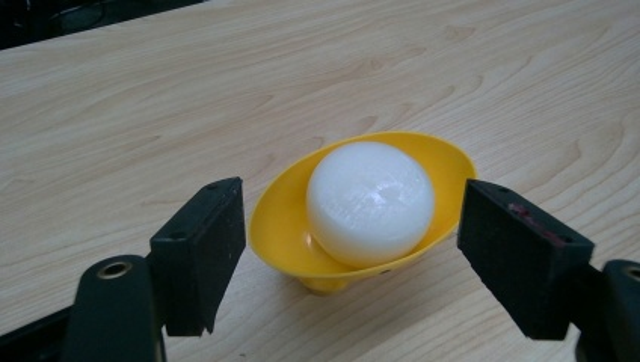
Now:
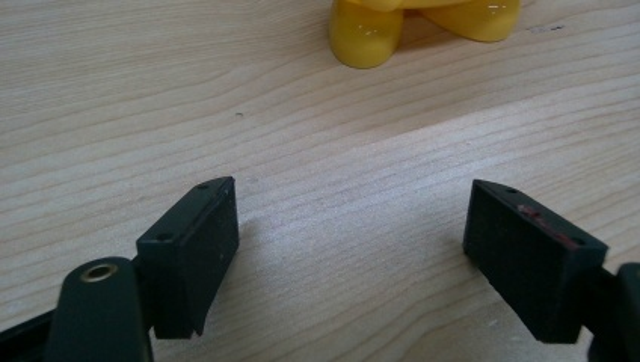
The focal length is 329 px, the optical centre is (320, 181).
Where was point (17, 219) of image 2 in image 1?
out of view
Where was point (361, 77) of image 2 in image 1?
[325, 304]
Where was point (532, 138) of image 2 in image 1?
[445, 346]
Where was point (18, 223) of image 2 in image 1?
out of view
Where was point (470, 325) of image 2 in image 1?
out of view
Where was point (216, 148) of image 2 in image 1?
out of view
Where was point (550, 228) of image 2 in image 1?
on the gripper
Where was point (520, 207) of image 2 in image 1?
on the gripper
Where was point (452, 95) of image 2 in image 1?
[390, 314]
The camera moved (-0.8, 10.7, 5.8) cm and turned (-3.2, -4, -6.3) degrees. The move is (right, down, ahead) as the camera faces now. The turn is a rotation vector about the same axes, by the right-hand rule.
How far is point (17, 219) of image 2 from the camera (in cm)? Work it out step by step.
In image 1: out of view, so can't triangulate
Depth ~ 10.7 cm
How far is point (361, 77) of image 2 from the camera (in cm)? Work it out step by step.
In image 1: (325, 304)
Lens distortion: small
Without the rotation = (325, 304) rotated by (3.2, 4, 6.3) degrees = (335, 285)
Parallax in y = 285 - 77 = 208 px
Pixels from centre = 285 - 181 = 104 px
Depth = (focal length * move down - pixels from centre * move ahead) / parallax = (329 * 10.7 - 104 * 5.8) / 208 = (3520.3 - 603.2) / 208 = 2917.1 / 208 = 14.0 cm
